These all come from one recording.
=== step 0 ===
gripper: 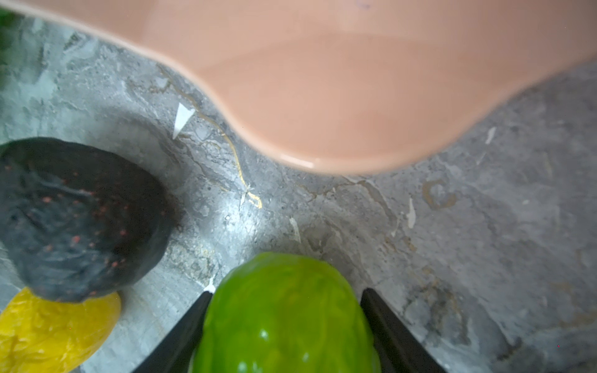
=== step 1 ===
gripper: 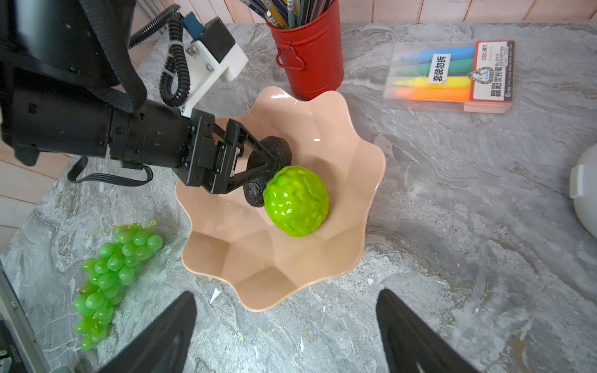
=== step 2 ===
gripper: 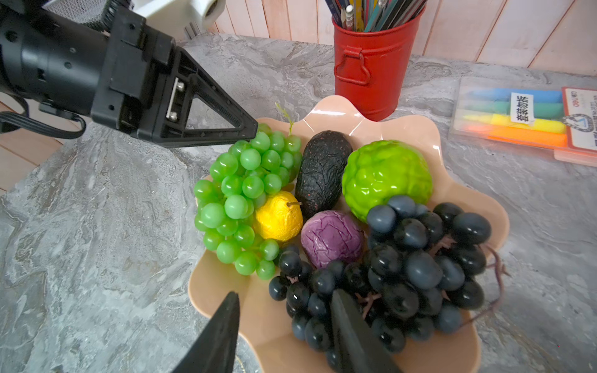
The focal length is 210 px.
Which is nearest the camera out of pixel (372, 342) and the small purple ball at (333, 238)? pixel (372, 342)
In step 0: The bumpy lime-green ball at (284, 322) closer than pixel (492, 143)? yep
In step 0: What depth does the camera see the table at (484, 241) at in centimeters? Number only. 9.1
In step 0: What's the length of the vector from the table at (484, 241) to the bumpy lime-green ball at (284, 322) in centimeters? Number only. 9.3
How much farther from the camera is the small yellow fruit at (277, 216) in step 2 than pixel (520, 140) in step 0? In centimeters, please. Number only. 10.7
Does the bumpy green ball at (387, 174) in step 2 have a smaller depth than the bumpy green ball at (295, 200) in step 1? yep
